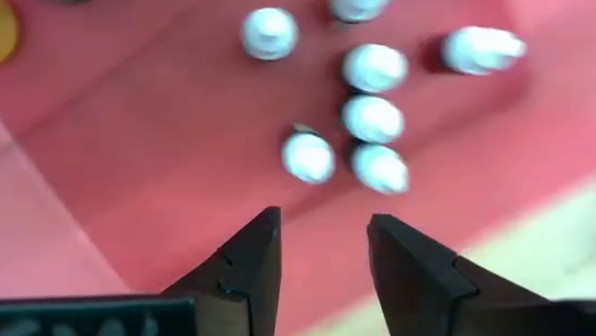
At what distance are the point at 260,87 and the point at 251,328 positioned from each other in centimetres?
12.0

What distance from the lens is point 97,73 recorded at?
0.15 m

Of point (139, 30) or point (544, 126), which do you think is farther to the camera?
point (544, 126)

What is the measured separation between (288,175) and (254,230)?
0.09m

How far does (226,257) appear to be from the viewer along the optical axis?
0.237ft

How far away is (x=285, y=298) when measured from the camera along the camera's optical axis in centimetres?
19.4

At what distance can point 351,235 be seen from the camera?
7.43 inches

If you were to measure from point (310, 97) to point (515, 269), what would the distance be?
0.16 meters

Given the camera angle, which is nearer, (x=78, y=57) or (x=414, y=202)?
(x=78, y=57)

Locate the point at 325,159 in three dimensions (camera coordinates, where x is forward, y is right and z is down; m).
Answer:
(0.131, 0.010, -0.003)

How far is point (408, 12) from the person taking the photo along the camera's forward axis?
162mm

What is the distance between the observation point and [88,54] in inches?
5.98

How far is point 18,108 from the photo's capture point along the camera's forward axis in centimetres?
15.4

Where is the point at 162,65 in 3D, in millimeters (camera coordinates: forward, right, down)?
(157, -60, -46)

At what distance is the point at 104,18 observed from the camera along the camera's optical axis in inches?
5.86

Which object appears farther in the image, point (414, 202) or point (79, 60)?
point (414, 202)

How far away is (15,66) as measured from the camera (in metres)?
0.15

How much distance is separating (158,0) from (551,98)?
7.73 inches

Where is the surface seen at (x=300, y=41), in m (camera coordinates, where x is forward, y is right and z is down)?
(0.160, 0.001, -0.058)

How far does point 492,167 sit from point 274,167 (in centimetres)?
11.5

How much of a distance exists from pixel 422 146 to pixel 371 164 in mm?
56
